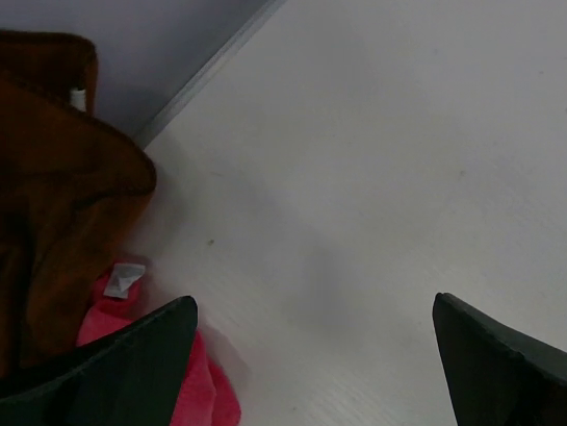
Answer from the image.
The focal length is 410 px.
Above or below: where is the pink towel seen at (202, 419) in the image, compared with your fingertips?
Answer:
below
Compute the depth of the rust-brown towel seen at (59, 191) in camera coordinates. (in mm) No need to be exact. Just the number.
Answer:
247
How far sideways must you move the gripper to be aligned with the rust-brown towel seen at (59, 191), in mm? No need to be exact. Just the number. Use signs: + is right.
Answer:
-162
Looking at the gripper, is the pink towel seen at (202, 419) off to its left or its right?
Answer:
left
